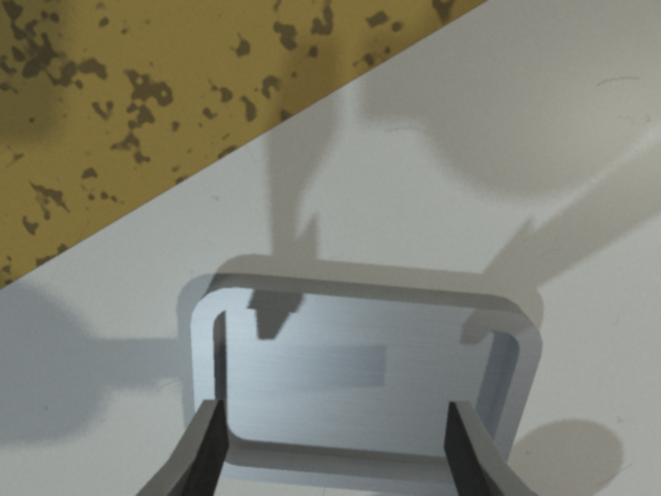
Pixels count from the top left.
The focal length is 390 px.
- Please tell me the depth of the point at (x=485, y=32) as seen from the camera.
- 10.3 cm
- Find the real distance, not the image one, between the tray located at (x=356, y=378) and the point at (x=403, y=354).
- 1.9 cm
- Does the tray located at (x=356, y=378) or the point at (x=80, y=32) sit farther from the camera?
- the tray located at (x=356, y=378)
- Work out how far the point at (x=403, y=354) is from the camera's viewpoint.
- 13.6 cm
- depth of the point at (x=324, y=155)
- 11.6 cm
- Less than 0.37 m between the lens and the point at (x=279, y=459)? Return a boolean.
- true
